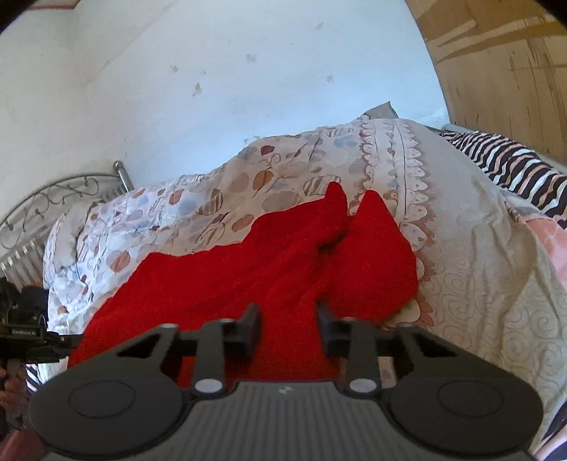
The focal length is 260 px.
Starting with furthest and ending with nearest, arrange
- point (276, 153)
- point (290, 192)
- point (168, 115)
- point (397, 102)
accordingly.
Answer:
point (168, 115), point (397, 102), point (276, 153), point (290, 192)

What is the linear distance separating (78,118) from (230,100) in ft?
4.32

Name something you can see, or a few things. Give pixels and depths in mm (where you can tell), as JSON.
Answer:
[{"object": "bedspread", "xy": [478, 248], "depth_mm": 196}, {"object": "metal headboard", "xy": [53, 202]}, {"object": "striped pillow", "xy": [514, 167]}, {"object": "red trousers", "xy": [284, 255]}, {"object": "white wall", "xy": [248, 71], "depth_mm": 1292}]

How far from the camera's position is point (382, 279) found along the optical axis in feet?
0.51

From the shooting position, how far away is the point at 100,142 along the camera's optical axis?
5.375ft

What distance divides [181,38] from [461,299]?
193.1 cm

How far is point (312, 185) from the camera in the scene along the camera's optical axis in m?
0.52

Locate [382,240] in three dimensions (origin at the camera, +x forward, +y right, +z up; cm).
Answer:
(17.7, 6.8, 0.5)

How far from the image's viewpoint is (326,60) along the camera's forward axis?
1.18 metres

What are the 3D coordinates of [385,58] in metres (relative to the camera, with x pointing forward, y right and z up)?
(1.085, 0.540, 1.022)

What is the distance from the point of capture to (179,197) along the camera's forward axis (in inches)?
28.38

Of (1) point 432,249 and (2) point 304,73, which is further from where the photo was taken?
(2) point 304,73

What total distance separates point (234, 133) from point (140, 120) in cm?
80.1

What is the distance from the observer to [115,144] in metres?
1.71

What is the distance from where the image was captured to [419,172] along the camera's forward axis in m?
0.39

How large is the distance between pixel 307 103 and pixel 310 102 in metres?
0.02

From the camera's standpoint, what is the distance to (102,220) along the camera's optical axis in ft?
2.95

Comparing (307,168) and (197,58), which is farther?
(197,58)
